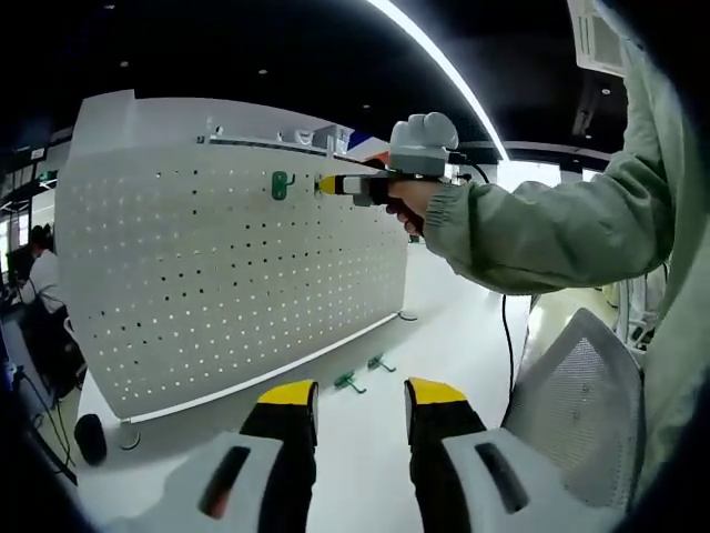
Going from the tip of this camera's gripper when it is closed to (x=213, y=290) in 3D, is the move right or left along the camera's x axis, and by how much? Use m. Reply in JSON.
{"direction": "left", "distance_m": 0.193}

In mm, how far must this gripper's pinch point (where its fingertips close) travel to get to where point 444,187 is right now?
183

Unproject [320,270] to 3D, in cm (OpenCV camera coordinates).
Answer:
(-6.8, -0.2, 41.0)

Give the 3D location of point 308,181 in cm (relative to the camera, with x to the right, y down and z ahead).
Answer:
(-8.0, -14.5, 35.4)

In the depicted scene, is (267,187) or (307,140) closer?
(267,187)

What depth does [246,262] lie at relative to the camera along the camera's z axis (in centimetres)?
30.5

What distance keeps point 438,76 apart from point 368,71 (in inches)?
35.95

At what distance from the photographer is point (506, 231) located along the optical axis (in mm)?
178

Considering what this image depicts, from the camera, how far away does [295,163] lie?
0.329m

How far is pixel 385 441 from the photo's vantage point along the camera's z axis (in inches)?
9.60

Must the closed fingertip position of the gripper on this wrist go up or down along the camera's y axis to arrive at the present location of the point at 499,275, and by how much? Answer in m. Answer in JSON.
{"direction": "up", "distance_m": 0.046}

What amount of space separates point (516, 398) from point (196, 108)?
10.799 feet

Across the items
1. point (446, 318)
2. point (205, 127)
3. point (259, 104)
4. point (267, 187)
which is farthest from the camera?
point (259, 104)

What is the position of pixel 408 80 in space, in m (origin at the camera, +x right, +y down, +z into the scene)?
(0.659, -2.507, 2.283)

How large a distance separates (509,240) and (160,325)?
407mm

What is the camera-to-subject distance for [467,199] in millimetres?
195

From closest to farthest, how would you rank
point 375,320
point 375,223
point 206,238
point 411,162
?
point 411,162 → point 206,238 → point 375,223 → point 375,320

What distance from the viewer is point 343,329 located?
484 mm

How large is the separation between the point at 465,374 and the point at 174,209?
521 millimetres

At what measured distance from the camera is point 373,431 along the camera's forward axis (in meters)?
0.262

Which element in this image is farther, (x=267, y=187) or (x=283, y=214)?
(x=283, y=214)

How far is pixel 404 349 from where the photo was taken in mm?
470

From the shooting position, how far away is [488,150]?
447.7 centimetres

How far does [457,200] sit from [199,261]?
0.307 metres

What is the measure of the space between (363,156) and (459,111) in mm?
1966

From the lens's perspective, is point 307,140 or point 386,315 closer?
point 386,315

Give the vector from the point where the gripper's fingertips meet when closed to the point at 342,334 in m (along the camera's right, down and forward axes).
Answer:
(-0.032, 0.084, 0.361)
